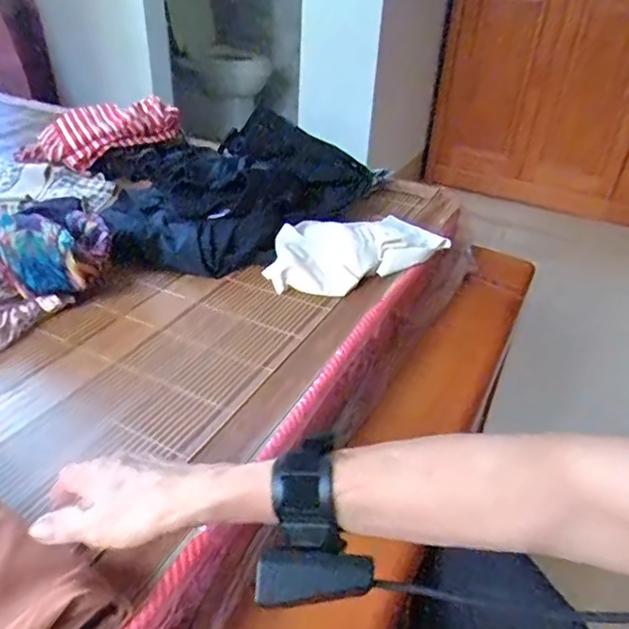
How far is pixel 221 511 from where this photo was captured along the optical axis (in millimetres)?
324

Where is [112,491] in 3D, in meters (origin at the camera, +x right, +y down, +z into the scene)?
(-0.124, 0.109, 0.334)

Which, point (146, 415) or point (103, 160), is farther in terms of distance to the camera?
point (103, 160)

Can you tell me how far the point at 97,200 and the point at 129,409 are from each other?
0.54m

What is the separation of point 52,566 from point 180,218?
513mm

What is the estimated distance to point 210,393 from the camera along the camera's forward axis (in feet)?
1.76

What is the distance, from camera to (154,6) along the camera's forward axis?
1.94 m

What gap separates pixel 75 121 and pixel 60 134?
0.129 ft

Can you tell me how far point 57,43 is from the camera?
219.3cm

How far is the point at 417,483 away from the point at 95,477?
8.13 inches

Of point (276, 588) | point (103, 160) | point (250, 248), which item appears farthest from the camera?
point (103, 160)

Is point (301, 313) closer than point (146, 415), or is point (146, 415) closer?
point (146, 415)

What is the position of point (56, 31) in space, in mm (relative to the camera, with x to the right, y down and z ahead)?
(-1027, -1125, 2162)

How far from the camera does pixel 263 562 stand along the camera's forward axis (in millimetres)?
315

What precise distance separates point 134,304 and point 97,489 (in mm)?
346

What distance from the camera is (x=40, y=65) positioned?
226.0cm

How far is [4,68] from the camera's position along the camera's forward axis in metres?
2.02

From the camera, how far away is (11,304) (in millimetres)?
608

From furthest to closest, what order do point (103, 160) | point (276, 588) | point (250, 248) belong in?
1. point (103, 160)
2. point (250, 248)
3. point (276, 588)

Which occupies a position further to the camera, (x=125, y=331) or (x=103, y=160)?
(x=103, y=160)

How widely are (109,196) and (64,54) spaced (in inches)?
66.29

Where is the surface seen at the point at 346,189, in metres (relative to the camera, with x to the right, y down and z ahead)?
(0.051, -0.199, 0.869)

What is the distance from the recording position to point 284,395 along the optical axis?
54.7 centimetres
